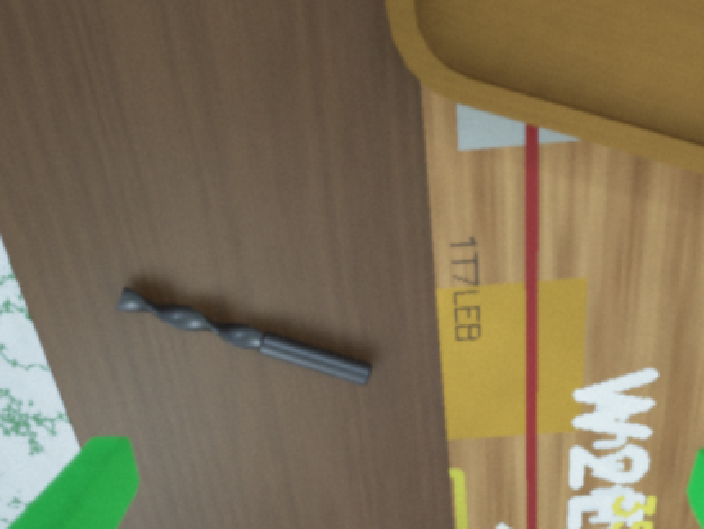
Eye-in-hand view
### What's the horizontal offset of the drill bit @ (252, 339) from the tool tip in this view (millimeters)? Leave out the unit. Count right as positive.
-43

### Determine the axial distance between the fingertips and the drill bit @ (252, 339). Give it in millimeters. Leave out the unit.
75

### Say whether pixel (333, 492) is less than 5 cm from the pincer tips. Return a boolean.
false

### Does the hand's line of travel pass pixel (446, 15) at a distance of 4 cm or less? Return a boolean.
false

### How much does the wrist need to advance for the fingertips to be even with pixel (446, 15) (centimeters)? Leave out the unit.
7.6

